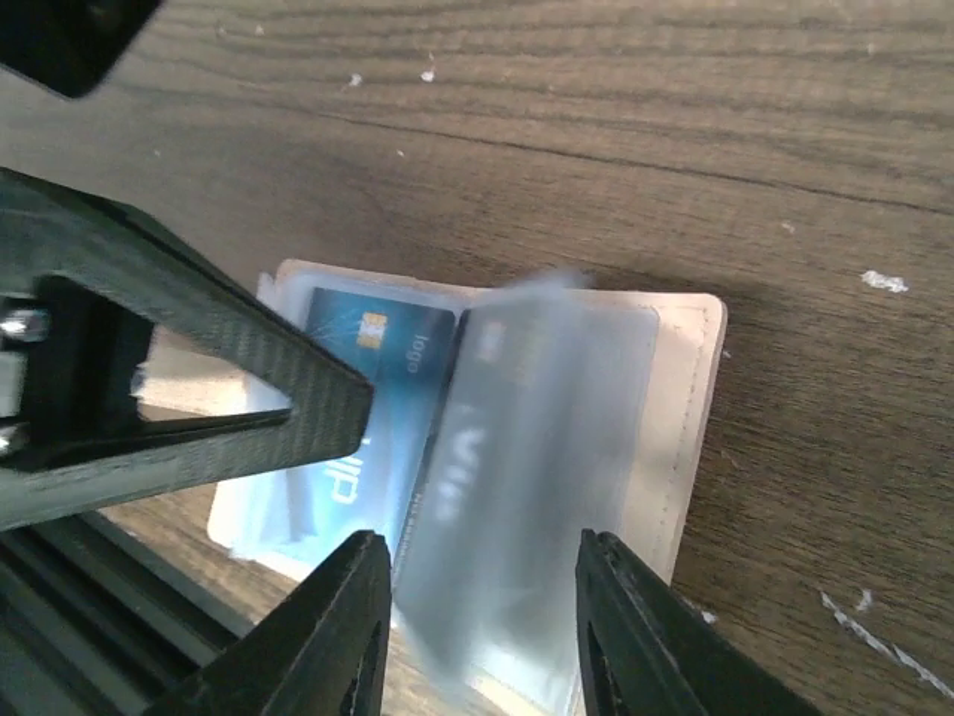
What lateral correction lines the TCP up with the dark blue credit card located at 398,342 in centimetres? Use signs: + is right. -2.6
Estimate depth: the dark blue credit card located at 398,342. Measure in centimetres. 18.0
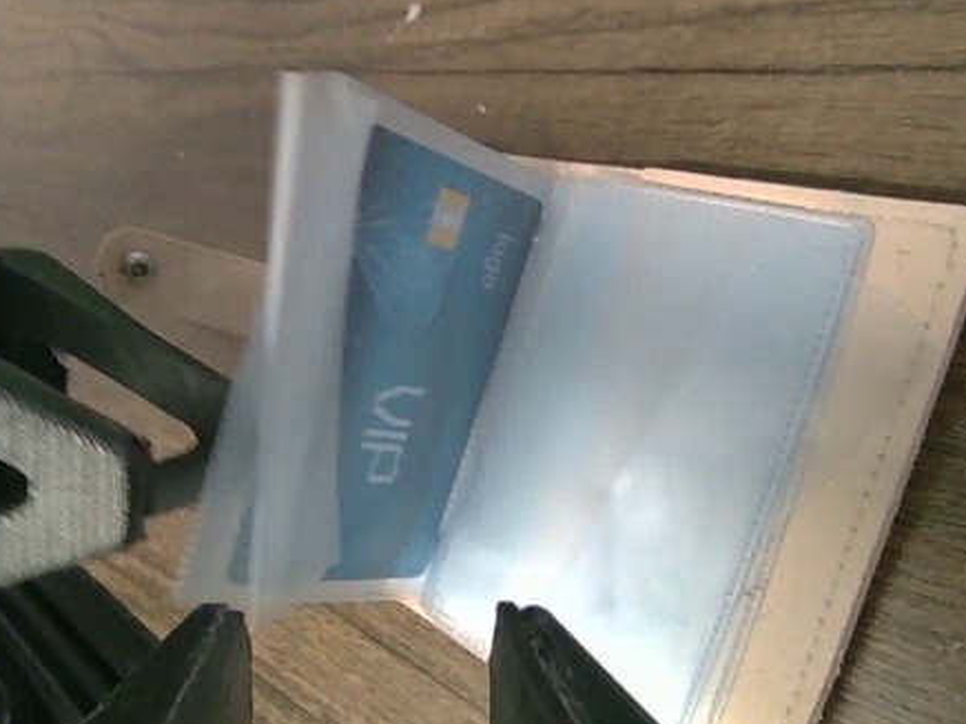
What lateral correction lines the TCP up with the blue credit card located at 446,231 in centimetres? Positive means right. +1.4
Estimate depth: the blue credit card located at 446,231. Measure in centimetres. 15.8
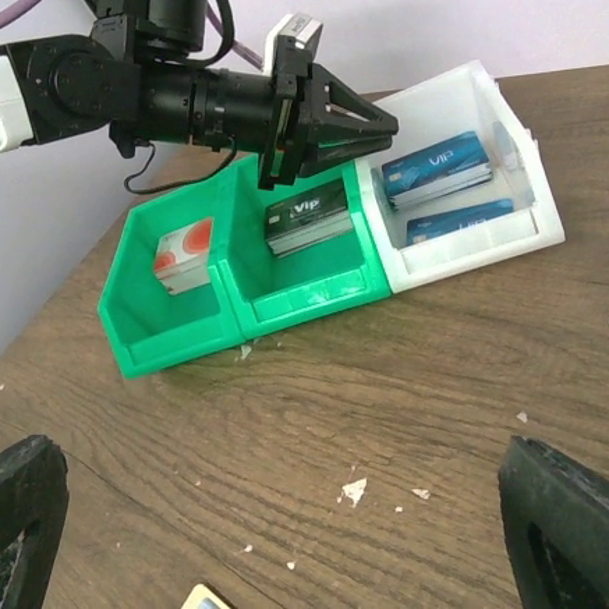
What lateral correction lines the TCP up with the blue credit card located at 452,156 in centimetres? Use signs: + is right. +14.9
Estimate depth: the blue credit card located at 452,156. Measure in centimetres. 47.8
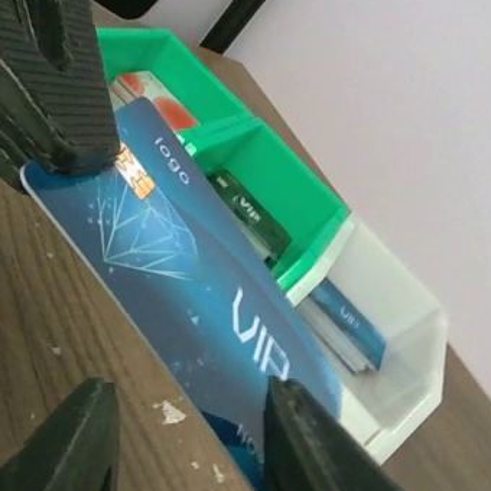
What lateral correction lines the TCP up with the blue credit card located at 150,227 in centimetres? Use signs: + is right. -0.7
Estimate depth: the blue credit card located at 150,227. Measure in centimetres. 9.7
